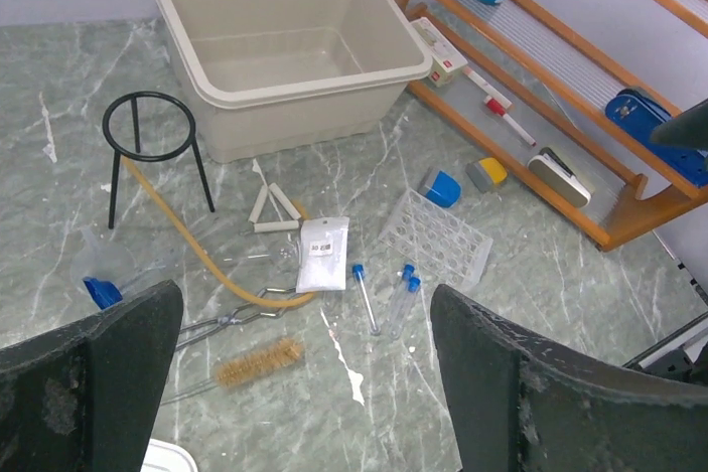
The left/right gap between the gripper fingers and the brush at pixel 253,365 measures 6 centimetres left.
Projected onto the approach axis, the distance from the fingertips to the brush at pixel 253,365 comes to 9 centimetres.
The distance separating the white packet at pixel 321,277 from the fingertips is 34 centimetres.
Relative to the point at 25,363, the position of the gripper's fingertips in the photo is higher.
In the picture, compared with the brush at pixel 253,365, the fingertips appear higher.
